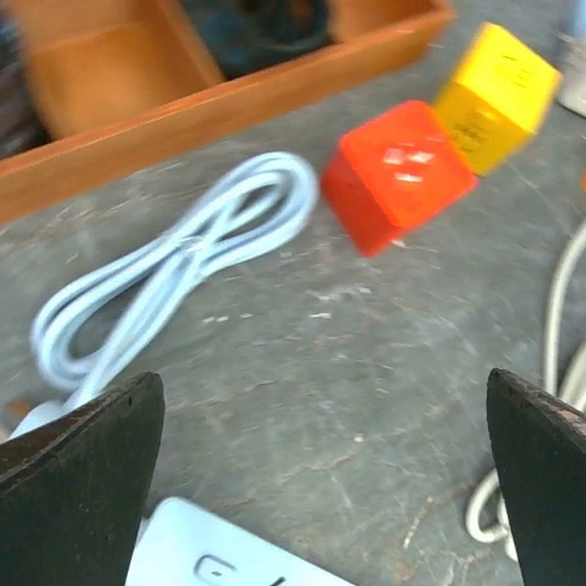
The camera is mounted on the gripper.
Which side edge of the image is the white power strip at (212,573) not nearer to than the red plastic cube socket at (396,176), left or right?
right
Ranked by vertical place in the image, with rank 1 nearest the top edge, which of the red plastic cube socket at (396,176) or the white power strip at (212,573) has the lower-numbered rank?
the red plastic cube socket
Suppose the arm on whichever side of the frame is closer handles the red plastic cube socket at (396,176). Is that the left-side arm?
no
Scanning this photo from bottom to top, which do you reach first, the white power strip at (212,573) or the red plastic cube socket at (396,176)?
the white power strip
